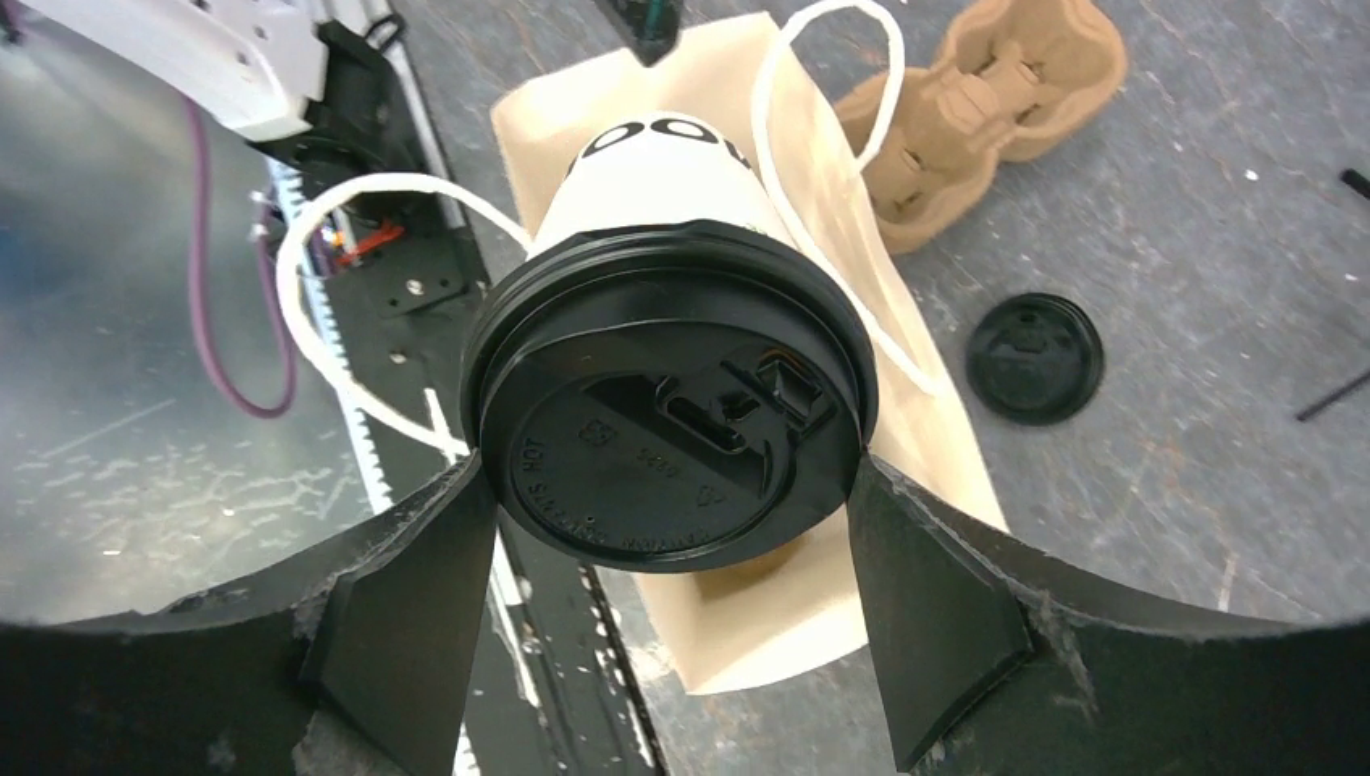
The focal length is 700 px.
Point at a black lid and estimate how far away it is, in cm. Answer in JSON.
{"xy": [1034, 359], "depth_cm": 48.9}
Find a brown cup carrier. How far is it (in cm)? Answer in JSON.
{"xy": [1020, 81], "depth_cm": 49.0}
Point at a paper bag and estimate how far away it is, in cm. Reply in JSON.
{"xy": [763, 634], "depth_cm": 22.6}
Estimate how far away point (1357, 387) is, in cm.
48.1
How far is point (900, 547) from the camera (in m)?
0.113
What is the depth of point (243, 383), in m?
0.517
